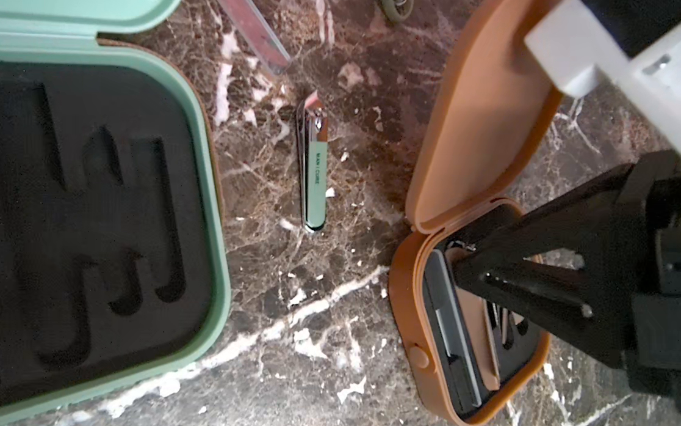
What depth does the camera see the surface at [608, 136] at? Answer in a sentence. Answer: From the viewpoint of this photo, the surface at [608, 136] is 0.386 metres away.
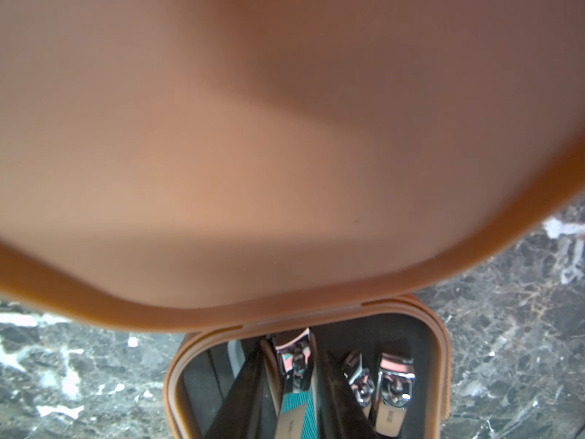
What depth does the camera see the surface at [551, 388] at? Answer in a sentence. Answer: From the viewpoint of this photo, the surface at [551, 388] is 0.135 metres away.
